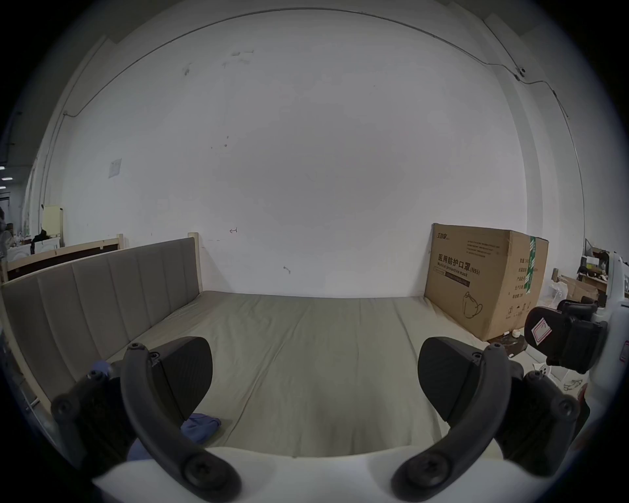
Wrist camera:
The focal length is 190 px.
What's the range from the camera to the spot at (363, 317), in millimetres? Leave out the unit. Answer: 863
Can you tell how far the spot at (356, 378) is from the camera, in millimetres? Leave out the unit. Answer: 471
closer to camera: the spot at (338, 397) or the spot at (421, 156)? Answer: spot at (338, 397)
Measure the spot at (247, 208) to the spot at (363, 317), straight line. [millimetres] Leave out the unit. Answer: 884
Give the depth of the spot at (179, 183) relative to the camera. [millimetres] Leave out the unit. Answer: 1003
